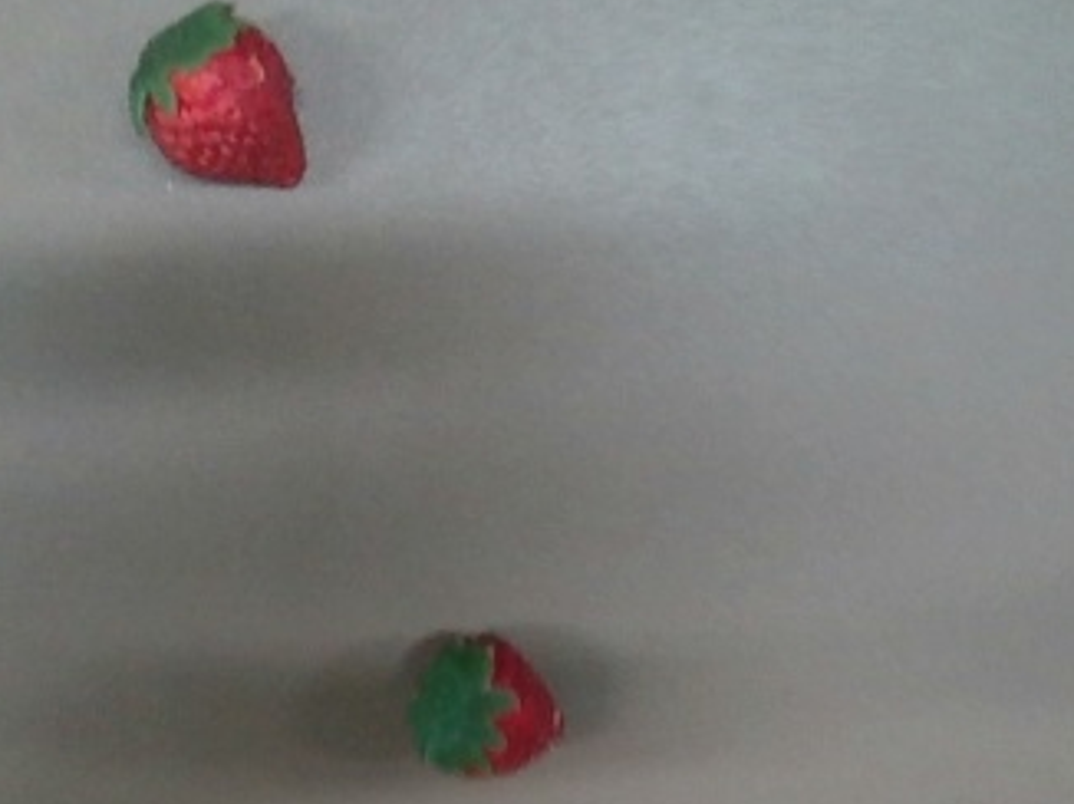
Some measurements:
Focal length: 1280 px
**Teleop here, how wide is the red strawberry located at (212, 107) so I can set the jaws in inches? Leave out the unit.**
1.2

